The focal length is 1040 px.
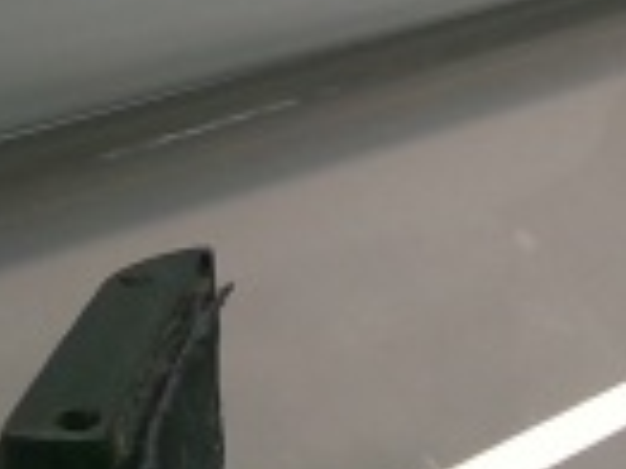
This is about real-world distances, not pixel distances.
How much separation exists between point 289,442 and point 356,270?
33 mm

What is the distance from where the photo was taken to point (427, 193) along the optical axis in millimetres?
178

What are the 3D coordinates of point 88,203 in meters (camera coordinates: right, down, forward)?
(-0.035, -0.005, 0.165)

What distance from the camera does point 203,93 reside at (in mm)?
180

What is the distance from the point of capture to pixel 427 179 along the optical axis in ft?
0.59

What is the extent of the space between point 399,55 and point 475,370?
6.7 centimetres

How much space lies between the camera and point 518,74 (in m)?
0.20

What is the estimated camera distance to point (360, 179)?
0.583ft

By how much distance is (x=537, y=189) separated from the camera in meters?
0.18

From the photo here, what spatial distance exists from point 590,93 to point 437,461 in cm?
8.9

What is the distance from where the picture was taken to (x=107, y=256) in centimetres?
16.0

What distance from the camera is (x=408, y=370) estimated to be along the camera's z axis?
0.508 ft

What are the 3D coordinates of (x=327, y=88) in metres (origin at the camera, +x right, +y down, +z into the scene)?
(0.003, -0.026, 0.189)

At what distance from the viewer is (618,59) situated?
209 mm

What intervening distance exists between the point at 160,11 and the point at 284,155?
3.2cm

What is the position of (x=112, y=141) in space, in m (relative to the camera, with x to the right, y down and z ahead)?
(-0.033, -0.015, 0.172)

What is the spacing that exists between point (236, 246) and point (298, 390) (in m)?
0.03
